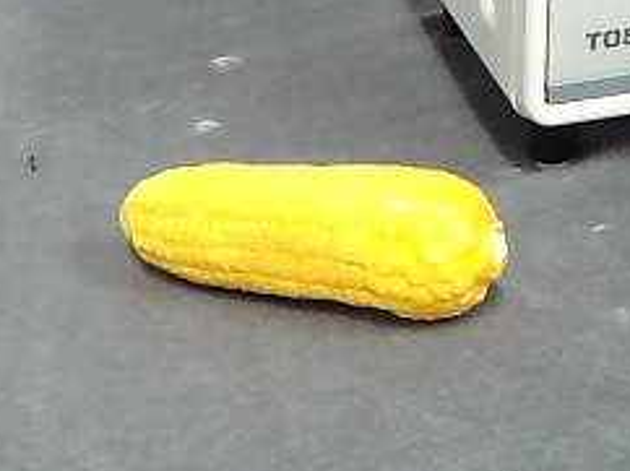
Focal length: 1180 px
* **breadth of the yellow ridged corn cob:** 4.0 centimeters
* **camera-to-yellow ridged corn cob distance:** 34.3 centimeters
